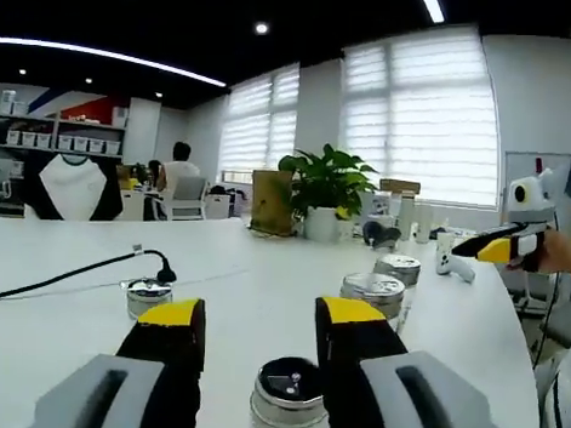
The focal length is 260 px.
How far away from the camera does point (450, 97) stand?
1.855 metres

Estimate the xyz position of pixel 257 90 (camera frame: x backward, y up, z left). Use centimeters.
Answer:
(-363.3, 192.3, 41.4)

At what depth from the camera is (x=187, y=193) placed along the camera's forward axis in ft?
8.023

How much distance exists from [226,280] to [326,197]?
1.798 feet

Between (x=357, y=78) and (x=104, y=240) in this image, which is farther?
(x=357, y=78)

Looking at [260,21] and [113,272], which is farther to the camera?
[260,21]

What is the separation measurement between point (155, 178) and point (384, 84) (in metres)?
3.022

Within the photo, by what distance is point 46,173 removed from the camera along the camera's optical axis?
25.26 inches

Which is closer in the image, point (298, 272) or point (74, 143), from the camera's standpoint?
point (298, 272)

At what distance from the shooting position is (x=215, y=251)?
67.3cm

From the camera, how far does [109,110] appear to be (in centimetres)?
375.6

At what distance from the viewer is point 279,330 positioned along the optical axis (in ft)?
1.051

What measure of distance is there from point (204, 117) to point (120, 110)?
67.54 inches

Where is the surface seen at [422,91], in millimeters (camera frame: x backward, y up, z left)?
(-2037, 1149, -1383)

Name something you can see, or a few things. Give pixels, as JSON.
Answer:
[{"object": "small jar", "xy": [290, 409]}, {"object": "white table", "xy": [12, 324]}]

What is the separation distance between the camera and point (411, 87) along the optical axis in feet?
6.900

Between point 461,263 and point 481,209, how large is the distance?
1.758m

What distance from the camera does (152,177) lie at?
2851 mm
